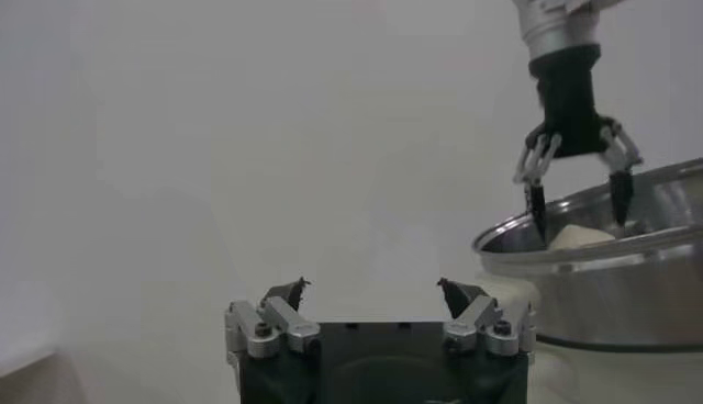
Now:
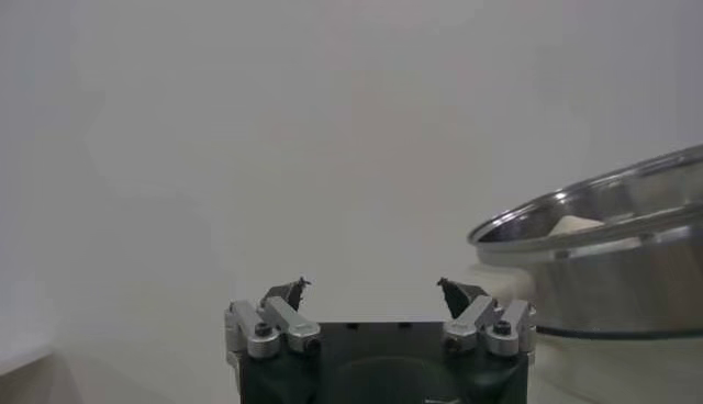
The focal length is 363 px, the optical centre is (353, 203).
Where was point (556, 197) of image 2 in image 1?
[560, 204]
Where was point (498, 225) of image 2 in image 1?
[501, 232]
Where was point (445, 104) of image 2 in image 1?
[448, 110]
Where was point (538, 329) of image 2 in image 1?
[541, 337]
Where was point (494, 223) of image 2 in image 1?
[498, 230]
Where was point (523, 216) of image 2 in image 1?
[526, 224]
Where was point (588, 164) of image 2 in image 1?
[589, 170]
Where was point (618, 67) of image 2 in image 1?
[620, 74]
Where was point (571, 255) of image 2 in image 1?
[575, 269]
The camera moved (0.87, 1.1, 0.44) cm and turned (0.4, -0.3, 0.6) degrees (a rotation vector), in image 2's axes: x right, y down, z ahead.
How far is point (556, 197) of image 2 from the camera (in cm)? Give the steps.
In image 1: (560, 204)
Lens distortion: small
Without the rotation = (560, 204) rotated by (-0.4, 0.3, -0.6) degrees = (563, 204)
Shift in x = 563 - 556 = 7 px, too small to triangulate
Depth by eye ≈ 44.5 cm
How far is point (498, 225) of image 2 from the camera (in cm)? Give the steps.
In image 1: (501, 232)
Lens distortion: small
Without the rotation = (501, 232) rotated by (-0.4, 0.3, -0.6) degrees = (504, 233)
Shift in y = 233 - 225 = 8 px, too small to triangulate
Depth by eye ≈ 42.1 cm
